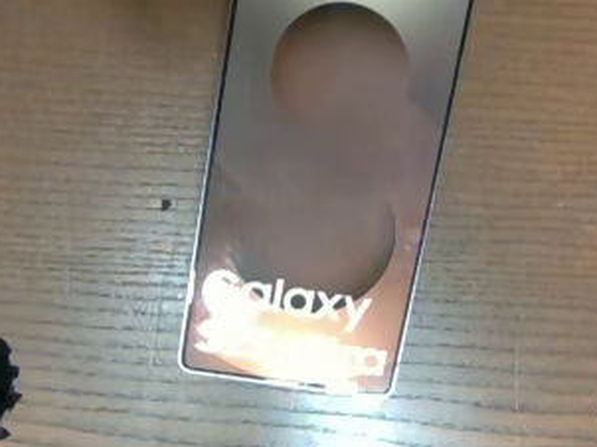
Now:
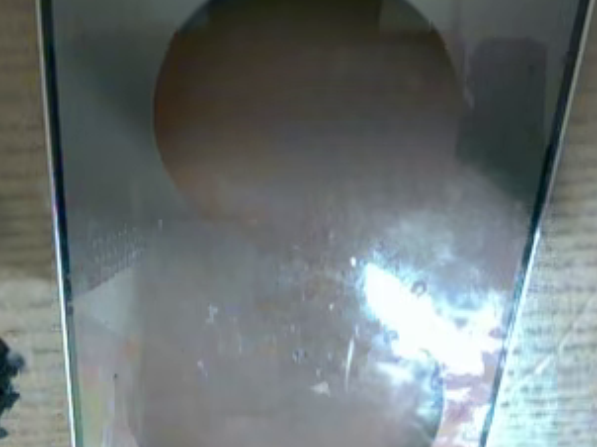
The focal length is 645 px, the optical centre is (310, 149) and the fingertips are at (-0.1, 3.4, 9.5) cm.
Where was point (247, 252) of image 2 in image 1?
[301, 143]
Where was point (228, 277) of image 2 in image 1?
[290, 156]
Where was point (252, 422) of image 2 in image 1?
[294, 240]
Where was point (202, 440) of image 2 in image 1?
[267, 250]
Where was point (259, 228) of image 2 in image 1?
[313, 125]
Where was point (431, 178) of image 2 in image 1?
[396, 107]
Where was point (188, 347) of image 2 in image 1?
[269, 191]
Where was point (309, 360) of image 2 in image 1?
[326, 207]
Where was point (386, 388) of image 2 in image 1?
[366, 225]
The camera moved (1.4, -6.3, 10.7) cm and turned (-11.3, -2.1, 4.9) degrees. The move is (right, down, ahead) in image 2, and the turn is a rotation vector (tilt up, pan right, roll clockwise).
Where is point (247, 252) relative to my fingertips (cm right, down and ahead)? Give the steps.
In image 1: (301, 143)
Lens distortion: small
With the camera's turn undone = (301, 143) rotated by (11.3, 2.1, -4.9) degrees = (319, 14)
Disparity in y = 14 - 252 = -238 px
Pixels from centre = 14 - 149 = -135 px
Depth = (focal length · move down - pixels from centre · move ahead) / disparity = (645 · (-6.3) - (-135) · 10.7) / (-238) = (-4063.5 - (-1444.5)) / (-238) = -2619 / (-238) = 11.0 cm
Right of the camera = (x - centre x) · depth / focal length = (247 - 310) · 11.0 / 645 = -1.1 cm
Down from the camera = (y - centre y) · depth / focal length = (252 - 149) · 11.0 / 645 = 1.8 cm
From the fingertips = (right, down, depth) - fingertips = (-1.1, 1.8, 11.0) - (-0.1, 3.4, 9.5) = (-1.0, -1.6, 1.5) cm
Between the fingers? no
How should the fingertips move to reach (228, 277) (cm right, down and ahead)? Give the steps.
In image 1: (290, 156)
Lens distortion: small
With the camera's turn undone = (290, 156) rotated by (11.3, 2.1, -4.9) degrees = (309, 28)
Disparity in y = 28 - 277 = -249 px
Pixels from centre = 28 - 149 = -121 px
Depth = (focal length · move down - pixels from centre · move ahead) / disparity = (645 · (-6.3) - (-121) · 10.7) / (-249) = (-4063.5 - (-1294.7)) / (-249) = -2768.8 / (-249) = 11.1 cm
Right of the camera = (x - centre x) · depth / focal length = (228 - 310) · 11.1 / 645 = -1.4 cm
Down from the camera = (y - centre y) · depth / focal length = (277 - 149) · 11.1 / 645 = 2.2 cm
From the fingertips = (right, down, depth) - fingertips = (-1.4, 2.2, 11.1) - (-0.1, 3.4, 9.5) = (-1.3, -1.2, 1.6) cm
Between the fingers? no
